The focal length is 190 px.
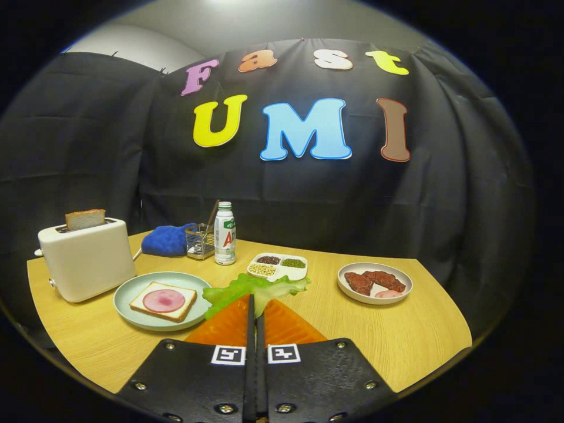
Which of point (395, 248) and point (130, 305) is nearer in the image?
point (130, 305)

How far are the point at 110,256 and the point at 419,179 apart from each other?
97.4 cm

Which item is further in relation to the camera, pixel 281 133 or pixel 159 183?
pixel 159 183

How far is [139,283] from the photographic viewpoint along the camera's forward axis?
316 mm

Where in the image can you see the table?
(405,335)

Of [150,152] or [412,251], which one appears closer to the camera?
[412,251]

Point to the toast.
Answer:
(84, 218)

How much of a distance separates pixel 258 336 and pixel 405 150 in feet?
2.55

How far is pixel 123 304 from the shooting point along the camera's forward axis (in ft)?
0.75

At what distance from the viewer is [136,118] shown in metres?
0.83

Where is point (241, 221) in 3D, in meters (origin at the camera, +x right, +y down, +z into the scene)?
(-0.170, 0.046, 0.790)

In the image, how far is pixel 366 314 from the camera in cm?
30.9

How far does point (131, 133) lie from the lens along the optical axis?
83.4cm

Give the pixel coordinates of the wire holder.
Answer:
(200,242)

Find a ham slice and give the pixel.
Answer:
(163,300)

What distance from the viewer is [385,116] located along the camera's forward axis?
0.58 m

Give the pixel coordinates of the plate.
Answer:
[129,308]

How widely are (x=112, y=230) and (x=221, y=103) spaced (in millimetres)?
815

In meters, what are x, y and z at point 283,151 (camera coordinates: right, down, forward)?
(0.011, -0.266, 0.712)

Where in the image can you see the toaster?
(86, 258)

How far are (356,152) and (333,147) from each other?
87mm

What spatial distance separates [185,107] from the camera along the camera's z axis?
0.83m

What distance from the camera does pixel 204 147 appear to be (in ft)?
2.66
